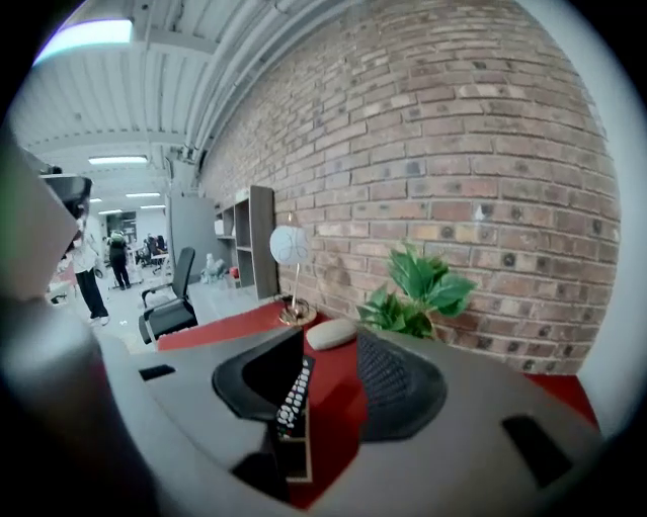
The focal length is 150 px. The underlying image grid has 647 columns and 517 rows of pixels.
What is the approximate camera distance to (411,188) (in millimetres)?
368

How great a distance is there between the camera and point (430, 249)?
36.5 cm

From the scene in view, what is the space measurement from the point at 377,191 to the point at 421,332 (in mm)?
405

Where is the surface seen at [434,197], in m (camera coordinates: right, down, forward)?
(0.297, -0.161, 0.332)

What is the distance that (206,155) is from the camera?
2337mm

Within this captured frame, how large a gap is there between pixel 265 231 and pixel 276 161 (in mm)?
401

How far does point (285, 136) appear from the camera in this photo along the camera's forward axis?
2.210 feet

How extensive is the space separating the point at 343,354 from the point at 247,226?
934 millimetres

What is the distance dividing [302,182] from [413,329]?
678 millimetres

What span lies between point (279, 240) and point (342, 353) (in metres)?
0.38

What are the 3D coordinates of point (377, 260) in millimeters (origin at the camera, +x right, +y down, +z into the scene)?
(174, 7, 477)

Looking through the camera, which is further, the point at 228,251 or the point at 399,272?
the point at 228,251

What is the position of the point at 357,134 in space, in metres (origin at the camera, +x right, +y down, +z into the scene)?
(0.116, -0.433, 0.430)

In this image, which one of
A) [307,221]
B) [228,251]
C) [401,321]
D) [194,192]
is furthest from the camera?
[194,192]

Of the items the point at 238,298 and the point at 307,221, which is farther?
the point at 238,298

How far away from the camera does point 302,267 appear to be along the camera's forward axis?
0.73m

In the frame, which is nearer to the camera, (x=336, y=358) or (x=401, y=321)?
(x=401, y=321)

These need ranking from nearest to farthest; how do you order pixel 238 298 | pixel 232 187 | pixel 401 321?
pixel 401 321 → pixel 238 298 → pixel 232 187

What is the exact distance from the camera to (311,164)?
23.21 inches

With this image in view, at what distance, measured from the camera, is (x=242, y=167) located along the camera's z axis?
106.7cm

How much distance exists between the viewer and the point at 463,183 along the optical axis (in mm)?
275

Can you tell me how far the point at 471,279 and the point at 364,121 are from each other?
23.45 inches

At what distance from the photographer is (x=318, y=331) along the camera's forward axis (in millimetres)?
441
